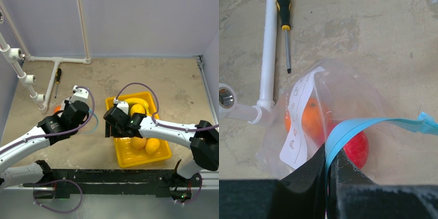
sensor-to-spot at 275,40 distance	42.2 centimetres
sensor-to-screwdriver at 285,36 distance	42.2 centimetres
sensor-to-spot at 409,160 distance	29.0 centimetres
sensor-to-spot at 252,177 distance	39.0 centimetres
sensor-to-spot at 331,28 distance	39.2 centimetres
